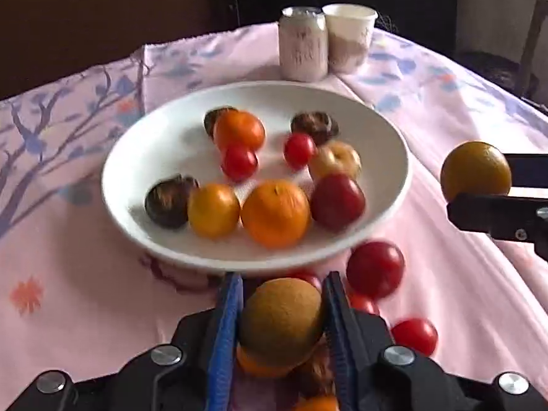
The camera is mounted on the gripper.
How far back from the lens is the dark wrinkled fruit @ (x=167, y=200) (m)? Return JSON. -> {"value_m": 0.270}
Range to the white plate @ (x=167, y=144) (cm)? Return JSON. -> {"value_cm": 35.5}
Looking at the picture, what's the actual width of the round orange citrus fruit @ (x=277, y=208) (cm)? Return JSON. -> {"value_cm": 4.5}
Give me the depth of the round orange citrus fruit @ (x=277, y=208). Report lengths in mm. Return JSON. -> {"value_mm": 241}
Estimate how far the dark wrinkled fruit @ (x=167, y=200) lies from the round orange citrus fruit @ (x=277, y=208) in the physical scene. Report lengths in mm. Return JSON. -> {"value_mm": 86}
